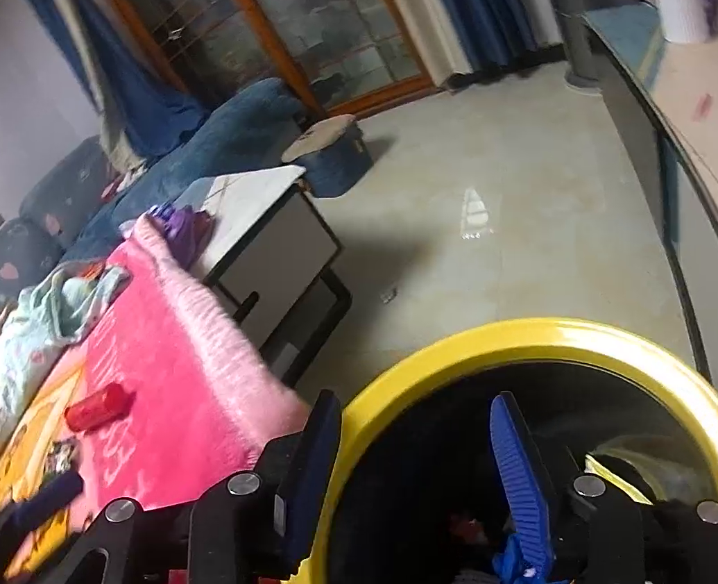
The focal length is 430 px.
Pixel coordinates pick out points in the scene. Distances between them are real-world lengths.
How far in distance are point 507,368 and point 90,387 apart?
467 mm

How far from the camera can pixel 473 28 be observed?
1583mm

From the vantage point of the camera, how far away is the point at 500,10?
1508 millimetres

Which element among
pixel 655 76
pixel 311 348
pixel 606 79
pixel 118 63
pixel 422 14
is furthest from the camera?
pixel 118 63

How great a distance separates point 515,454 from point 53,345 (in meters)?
0.754

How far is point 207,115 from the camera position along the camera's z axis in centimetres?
229.7

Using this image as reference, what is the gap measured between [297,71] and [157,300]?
7.395ft

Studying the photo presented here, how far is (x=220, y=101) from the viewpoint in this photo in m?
2.581

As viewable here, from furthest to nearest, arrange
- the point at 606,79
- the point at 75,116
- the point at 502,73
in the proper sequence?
the point at 75,116 > the point at 502,73 > the point at 606,79

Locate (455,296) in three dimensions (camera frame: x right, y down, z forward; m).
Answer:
(0.237, 0.012, 1.035)

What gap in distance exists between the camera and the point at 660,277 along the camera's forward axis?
2.472 ft

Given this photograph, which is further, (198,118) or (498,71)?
(198,118)

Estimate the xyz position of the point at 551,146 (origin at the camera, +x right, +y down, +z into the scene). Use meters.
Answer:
(0.630, -0.495, 1.263)

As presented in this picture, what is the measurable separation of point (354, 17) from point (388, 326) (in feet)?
6.148

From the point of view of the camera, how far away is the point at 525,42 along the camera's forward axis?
5.257 feet

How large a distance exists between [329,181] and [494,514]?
1491mm

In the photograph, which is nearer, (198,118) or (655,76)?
(655,76)

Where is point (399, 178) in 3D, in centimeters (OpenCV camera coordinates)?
(14.7, -43.1, 158.3)

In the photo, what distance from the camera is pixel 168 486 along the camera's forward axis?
252 mm

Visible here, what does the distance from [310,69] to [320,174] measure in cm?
114.0

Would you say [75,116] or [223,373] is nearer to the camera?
[223,373]

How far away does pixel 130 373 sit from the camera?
1.301 feet

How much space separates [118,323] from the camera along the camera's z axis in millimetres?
515
